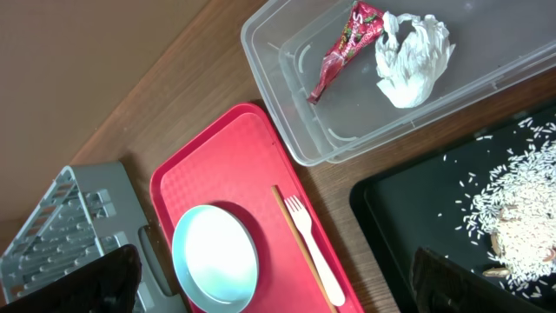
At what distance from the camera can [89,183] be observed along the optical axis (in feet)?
1.777

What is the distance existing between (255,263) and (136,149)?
35.7 cm

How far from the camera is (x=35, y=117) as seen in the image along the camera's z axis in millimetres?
548

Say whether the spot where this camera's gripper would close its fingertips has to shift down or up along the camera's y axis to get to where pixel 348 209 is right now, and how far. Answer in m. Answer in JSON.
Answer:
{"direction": "down", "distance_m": 0.036}

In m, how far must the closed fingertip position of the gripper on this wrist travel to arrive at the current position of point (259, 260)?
0.375

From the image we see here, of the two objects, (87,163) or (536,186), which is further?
(87,163)

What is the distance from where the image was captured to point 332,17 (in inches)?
14.78

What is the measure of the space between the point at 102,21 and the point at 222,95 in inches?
8.33

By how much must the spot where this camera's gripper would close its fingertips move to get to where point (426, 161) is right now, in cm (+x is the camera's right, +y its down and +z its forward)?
(17.7, -2.9, 23.2)

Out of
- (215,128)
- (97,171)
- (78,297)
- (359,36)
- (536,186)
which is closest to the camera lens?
(78,297)

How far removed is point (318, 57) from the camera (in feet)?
1.277

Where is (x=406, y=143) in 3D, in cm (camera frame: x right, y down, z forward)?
(15.8, -1.6, 33.9)

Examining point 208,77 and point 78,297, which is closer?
point 78,297

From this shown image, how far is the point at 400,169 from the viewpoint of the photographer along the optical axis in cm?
34.1

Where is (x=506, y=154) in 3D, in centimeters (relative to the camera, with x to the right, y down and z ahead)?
(24.1, -0.2, 29.0)

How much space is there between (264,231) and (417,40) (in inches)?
12.88

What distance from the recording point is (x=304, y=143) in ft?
1.024

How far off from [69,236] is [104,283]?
799mm

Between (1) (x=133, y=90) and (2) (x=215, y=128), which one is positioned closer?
(2) (x=215, y=128)

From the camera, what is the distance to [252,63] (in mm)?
322

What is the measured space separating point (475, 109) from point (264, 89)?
23.2 cm

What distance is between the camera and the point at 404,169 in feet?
1.112

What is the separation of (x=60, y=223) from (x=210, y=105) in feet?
1.684

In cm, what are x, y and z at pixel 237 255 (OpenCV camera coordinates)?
(-6.2, 16.4, 46.6)

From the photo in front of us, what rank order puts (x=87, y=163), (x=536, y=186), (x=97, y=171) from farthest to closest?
(x=87, y=163) → (x=97, y=171) → (x=536, y=186)

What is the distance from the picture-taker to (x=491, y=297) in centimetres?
6.2

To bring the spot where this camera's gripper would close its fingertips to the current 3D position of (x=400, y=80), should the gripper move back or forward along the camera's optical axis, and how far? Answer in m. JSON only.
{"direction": "forward", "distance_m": 0.209}
